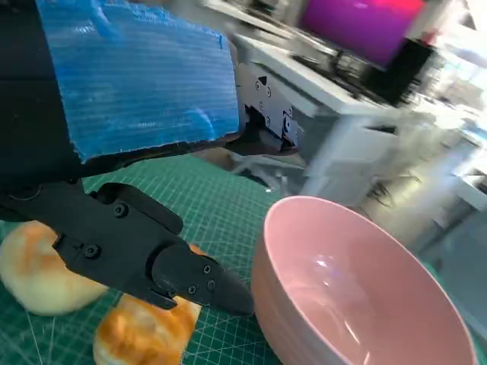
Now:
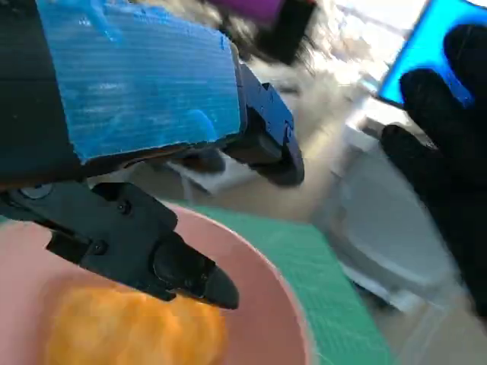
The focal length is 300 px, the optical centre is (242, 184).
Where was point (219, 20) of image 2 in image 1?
[332, 57]
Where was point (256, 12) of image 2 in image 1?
[372, 54]
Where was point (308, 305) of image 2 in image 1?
hidden
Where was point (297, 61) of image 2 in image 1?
[402, 102]
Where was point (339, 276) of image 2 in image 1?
hidden
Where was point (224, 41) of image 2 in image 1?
on the gripper
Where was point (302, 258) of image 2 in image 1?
hidden
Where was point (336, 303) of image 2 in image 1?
hidden
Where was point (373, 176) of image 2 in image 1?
[480, 232]
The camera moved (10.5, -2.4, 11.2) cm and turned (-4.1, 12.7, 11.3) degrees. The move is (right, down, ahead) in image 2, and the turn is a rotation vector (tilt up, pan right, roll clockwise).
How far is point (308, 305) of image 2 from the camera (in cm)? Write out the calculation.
Same point in image 1: hidden, so can't triangulate
Depth ≈ 33.6 cm
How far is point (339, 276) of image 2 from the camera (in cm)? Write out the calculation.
Same point in image 1: hidden, so can't triangulate
Depth ≈ 40.1 cm
